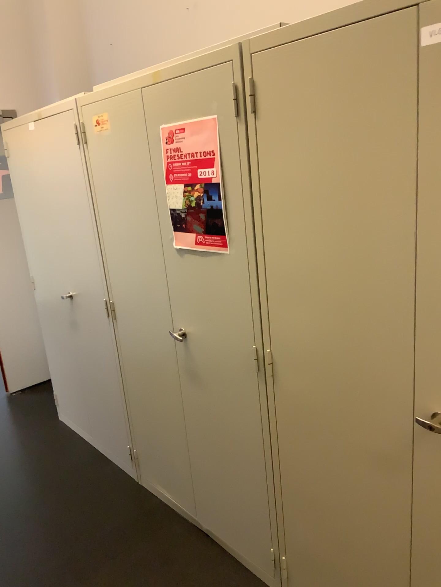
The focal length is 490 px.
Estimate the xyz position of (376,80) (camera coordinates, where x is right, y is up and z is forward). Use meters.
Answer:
(0.34, 0.45, 1.07)

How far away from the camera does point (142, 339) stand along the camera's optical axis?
7.10 ft

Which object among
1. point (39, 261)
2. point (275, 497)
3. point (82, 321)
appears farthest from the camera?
point (39, 261)

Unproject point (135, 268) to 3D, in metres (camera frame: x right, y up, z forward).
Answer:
(-0.35, 0.08, 2.06)

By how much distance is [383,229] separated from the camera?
1141mm

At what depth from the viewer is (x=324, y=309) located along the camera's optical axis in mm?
1338

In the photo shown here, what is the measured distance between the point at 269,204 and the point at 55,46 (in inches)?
110

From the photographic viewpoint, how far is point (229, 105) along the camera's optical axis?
4.63 feet

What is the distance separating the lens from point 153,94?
1.68 m

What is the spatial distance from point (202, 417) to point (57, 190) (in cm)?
136

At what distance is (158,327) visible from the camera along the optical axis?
2035 mm

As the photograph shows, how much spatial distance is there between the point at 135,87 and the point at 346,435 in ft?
4.51

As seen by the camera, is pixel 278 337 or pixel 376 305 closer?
pixel 376 305

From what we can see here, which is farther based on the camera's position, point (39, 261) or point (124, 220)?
point (39, 261)

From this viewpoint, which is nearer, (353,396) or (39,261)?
(353,396)

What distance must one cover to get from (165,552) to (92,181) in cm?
163

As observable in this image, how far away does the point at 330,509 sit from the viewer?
1503 millimetres

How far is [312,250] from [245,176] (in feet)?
1.01

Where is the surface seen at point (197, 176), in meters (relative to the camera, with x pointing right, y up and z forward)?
(-0.07, 0.36, 1.60)

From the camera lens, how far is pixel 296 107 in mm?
1245

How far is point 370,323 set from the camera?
1.23 m

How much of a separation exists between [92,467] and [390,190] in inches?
89.9

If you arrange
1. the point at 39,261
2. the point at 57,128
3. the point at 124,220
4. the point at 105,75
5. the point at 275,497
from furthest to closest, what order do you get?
1. the point at 105,75
2. the point at 39,261
3. the point at 57,128
4. the point at 124,220
5. the point at 275,497
